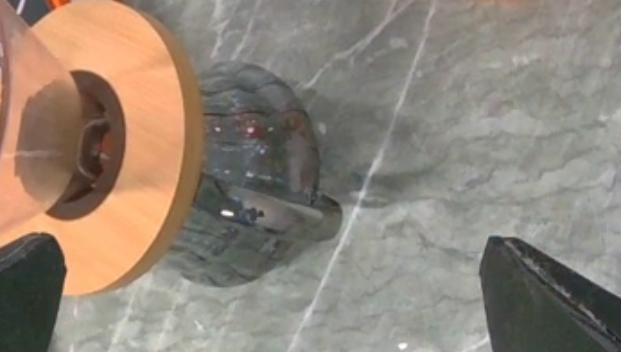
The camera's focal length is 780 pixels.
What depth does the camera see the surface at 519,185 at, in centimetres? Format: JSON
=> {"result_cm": 32.4}
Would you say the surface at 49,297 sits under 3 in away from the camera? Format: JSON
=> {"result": false}
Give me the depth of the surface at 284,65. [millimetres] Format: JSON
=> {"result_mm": 392}
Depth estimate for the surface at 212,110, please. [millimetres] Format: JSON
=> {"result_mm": 331}
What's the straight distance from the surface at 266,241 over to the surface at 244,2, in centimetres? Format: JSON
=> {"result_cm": 13.6}
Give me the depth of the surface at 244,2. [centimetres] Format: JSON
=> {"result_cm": 40.9}
